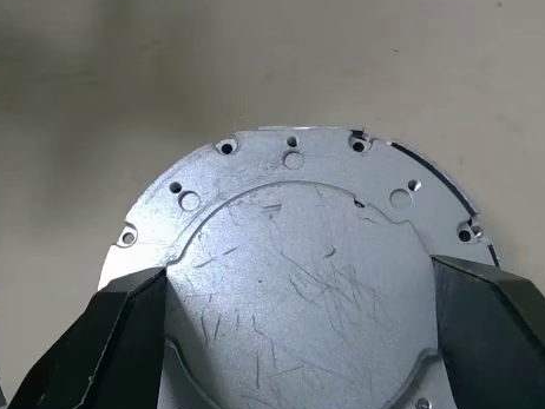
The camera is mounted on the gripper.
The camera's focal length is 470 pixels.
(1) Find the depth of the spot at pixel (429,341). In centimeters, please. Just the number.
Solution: 9.5
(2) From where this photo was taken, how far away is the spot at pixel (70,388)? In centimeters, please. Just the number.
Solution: 5.9
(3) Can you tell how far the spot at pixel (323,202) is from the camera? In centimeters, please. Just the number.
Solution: 10.3
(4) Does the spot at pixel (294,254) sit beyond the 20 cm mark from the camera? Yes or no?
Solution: No
